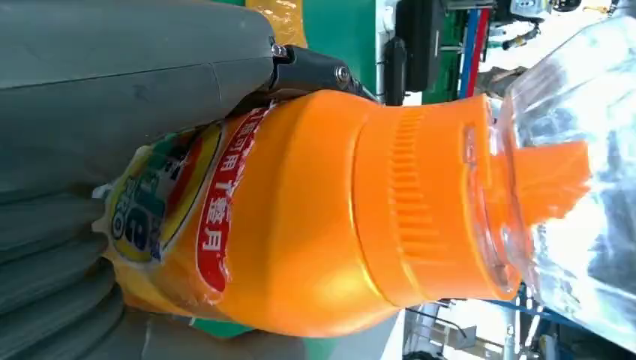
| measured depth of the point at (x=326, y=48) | 57.8cm |
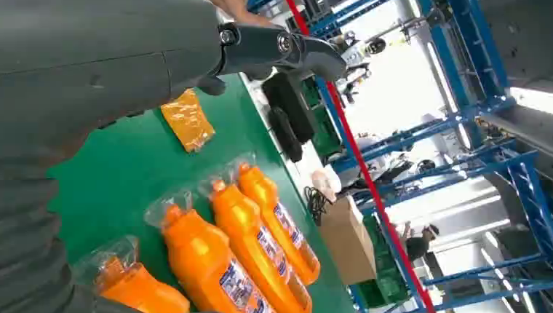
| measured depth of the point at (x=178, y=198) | 36.4cm |
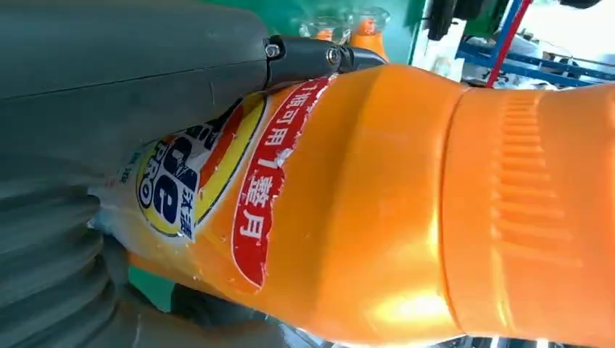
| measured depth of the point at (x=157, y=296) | 35.7cm |
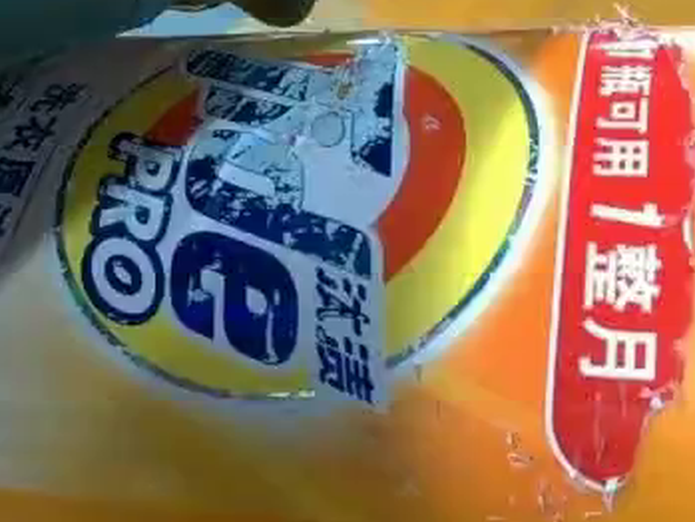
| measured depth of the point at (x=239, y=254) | 10.5cm |
